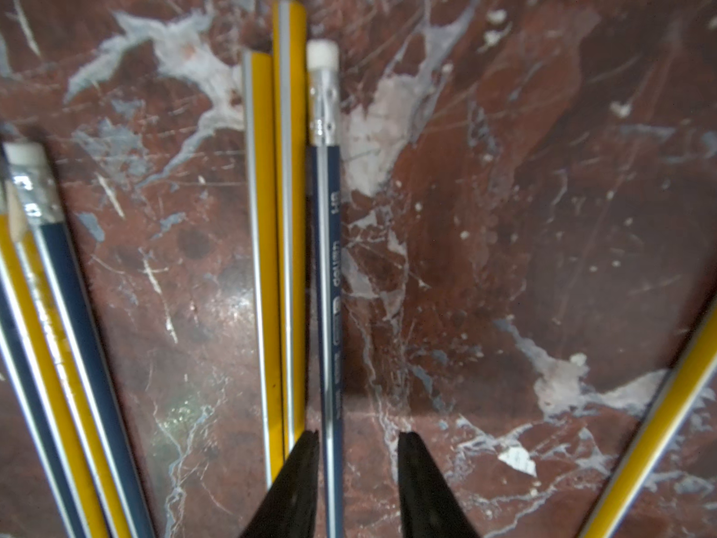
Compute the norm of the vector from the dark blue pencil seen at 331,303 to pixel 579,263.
7.0 cm
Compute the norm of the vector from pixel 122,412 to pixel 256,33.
13.1 cm
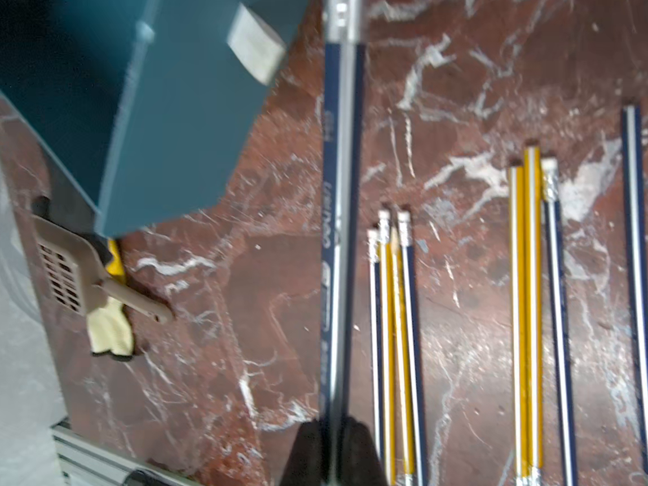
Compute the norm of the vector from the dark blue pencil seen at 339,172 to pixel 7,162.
62.3 cm
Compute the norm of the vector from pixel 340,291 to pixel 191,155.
11.6 cm
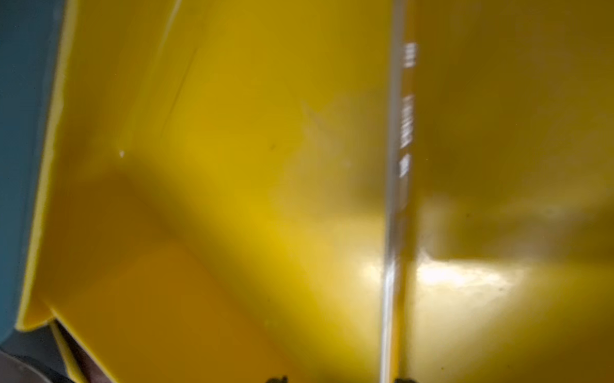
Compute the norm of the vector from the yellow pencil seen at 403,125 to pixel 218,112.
7.3 cm
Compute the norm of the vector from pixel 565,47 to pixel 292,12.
7.8 cm
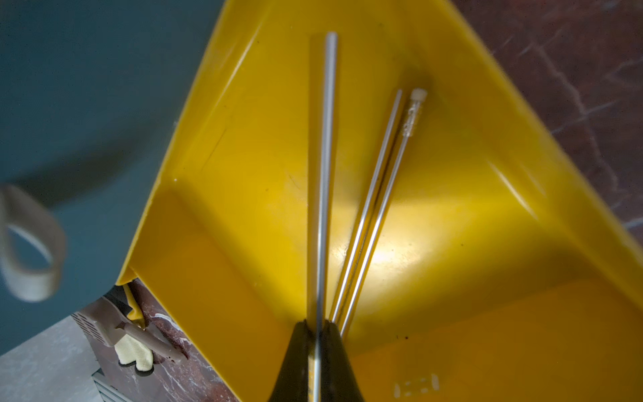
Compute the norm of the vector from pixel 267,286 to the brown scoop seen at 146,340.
23.1 cm
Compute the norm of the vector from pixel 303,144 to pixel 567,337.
14.1 cm
